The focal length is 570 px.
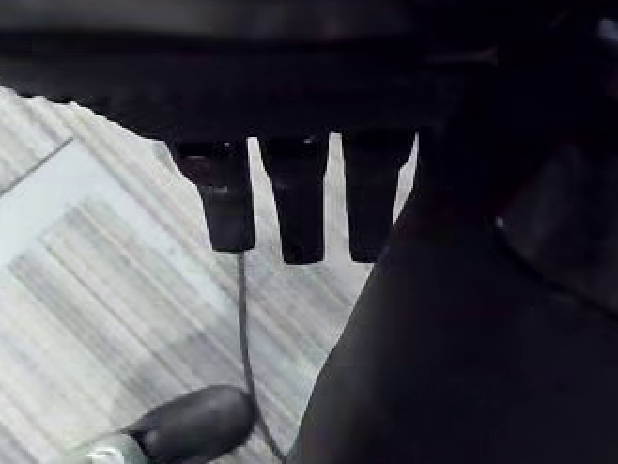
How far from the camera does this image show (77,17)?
0.211ft

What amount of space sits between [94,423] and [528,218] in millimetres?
645

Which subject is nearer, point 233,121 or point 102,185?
point 233,121

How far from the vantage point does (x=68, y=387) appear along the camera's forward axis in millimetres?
620

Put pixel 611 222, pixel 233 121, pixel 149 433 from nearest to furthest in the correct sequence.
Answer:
pixel 611 222 < pixel 233 121 < pixel 149 433

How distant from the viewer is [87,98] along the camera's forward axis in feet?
0.26

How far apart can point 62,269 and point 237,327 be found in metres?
0.20

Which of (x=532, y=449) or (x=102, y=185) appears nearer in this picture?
(x=532, y=449)

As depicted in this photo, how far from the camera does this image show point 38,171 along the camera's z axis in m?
0.65

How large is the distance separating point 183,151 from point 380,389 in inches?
2.88

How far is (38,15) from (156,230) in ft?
1.95

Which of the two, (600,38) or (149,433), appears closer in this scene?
(600,38)

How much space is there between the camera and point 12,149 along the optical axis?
2.143 feet

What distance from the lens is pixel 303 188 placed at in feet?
0.50

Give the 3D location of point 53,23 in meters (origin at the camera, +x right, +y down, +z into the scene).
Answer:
(-0.027, -0.023, 0.065)

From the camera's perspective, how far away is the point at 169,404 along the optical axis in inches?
24.13

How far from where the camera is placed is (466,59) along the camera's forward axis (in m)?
0.06

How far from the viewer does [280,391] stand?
0.63 metres

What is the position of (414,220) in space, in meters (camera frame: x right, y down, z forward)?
(0.013, -0.001, 0.067)

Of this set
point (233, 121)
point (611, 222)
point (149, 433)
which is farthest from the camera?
point (149, 433)

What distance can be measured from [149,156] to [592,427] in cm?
63.8

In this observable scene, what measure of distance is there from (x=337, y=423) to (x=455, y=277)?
0.04 m

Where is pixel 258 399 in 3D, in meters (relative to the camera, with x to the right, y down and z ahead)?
(-0.053, 0.183, 0.627)
